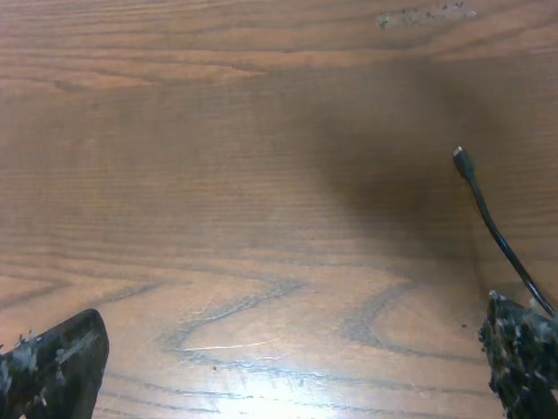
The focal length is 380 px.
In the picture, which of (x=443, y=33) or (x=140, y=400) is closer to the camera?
(x=140, y=400)

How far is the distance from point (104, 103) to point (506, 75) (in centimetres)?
34.8

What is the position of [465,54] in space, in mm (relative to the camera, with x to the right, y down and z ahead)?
(154, -128, 307)

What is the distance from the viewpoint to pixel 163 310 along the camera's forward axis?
0.295 meters

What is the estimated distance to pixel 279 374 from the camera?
27.1 cm

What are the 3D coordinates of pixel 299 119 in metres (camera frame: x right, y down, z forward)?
(0.017, -0.075, 0.315)

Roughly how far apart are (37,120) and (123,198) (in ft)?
0.410

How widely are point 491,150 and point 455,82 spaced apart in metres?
0.064

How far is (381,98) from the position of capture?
309 millimetres

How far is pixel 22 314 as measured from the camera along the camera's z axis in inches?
12.30

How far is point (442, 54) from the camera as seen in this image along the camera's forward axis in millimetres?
310

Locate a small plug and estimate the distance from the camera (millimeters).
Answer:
(458, 154), 286 millimeters

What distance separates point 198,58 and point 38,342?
316 mm

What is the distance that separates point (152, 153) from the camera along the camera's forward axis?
329 mm

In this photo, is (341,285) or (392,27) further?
(392,27)

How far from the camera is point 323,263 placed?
0.934 feet

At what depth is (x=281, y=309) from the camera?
0.282m

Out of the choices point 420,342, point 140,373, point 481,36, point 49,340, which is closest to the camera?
point 49,340
